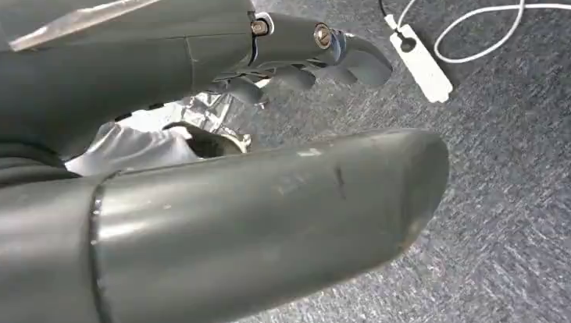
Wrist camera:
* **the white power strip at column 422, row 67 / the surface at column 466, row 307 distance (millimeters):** 445
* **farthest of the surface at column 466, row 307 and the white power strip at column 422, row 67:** white power strip at column 422, row 67
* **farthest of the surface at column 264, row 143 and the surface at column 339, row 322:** surface at column 264, row 143
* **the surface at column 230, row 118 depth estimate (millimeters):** 1047
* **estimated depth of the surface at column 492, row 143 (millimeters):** 552
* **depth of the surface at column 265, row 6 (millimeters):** 1151
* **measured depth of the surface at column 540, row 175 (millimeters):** 493
